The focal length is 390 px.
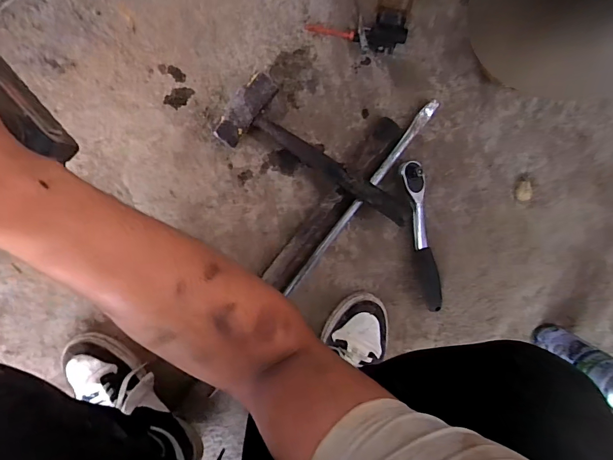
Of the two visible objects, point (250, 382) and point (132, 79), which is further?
point (132, 79)

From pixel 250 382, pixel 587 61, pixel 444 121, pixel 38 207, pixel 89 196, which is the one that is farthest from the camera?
pixel 444 121

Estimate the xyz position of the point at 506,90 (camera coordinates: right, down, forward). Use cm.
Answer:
(30.9, -21.6, 60.8)

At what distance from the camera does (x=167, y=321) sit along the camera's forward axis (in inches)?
10.04

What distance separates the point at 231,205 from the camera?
2.026ft

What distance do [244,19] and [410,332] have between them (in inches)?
22.29

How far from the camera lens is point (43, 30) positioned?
1.854ft

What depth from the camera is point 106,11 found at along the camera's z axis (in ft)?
1.853

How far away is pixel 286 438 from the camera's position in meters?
0.251

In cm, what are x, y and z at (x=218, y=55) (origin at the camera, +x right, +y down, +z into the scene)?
(-13.1, -26.0, 58.5)

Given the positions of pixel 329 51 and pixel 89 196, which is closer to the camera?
pixel 89 196

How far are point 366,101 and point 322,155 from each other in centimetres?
11.6

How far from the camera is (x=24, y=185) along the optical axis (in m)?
0.195

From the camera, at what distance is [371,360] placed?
0.603m

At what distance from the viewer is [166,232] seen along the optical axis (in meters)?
0.260

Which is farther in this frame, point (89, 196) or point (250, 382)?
point (250, 382)

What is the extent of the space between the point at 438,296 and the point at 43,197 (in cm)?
59.2

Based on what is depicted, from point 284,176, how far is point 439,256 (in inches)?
11.37

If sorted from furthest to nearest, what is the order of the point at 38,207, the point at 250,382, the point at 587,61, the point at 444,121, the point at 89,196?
the point at 444,121, the point at 587,61, the point at 250,382, the point at 89,196, the point at 38,207

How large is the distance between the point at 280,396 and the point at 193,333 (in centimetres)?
7.2

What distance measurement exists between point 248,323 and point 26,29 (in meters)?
0.580

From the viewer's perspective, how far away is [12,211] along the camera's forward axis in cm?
19.2

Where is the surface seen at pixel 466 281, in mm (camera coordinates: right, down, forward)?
(273, 88, 672)
